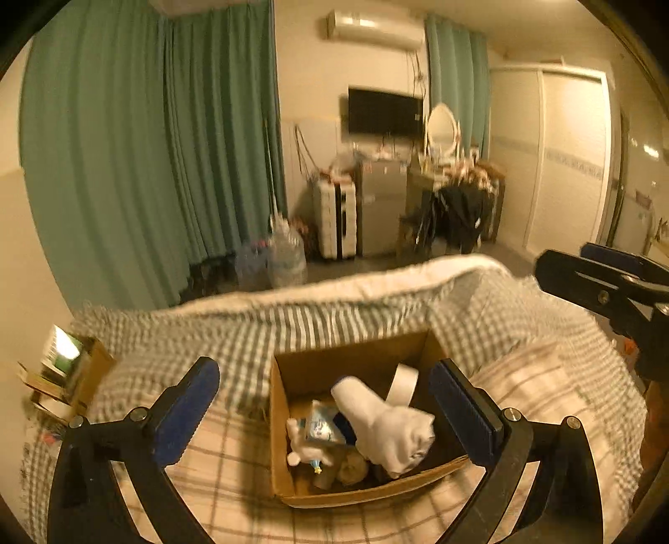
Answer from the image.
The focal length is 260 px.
Q1. Depth of the suitcase near (337, 218) from the viewer?
A1. 187.6cm

Q2. The rolled white sock near (385, 423) further away than the bed cover near (343, 318)? True or false?
A2. False

Q3. Less than 42cm from the camera: is that where the open cardboard box near (293, 368) is? True or false?
A3. True

Q4. Which sits in front relative to the camera, the blue-white packet near (320, 425) or the spot at (274, 103)?
A4. The blue-white packet near (320, 425)

Q5. I need to know if the white tape roll near (404, 383) is closer than 50cm to the camera. True or false?
A5. True

Q6. please estimate depth for the spot at (163, 346)
A6. 38.3cm

Q7. I'm trying to figure out how much farther back the spot at (524, 315) is than the spot at (504, 401). Any idea?
A7. 9.8cm

Q8. What depth would a depth sensor at the camera report for the spot at (381, 93)?
A8. 171.6cm

